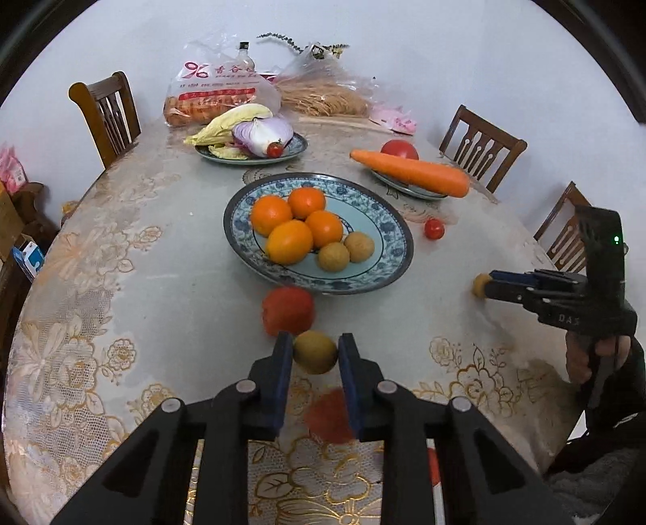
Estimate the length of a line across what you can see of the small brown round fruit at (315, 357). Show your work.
Physical size ≈ 2.2 cm
Endpoints: (315, 330), (315, 374)
Size in the image = 374 - 330 = 44 px
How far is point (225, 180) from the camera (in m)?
0.28
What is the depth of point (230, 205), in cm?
21.3
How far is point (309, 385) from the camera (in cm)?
14.1
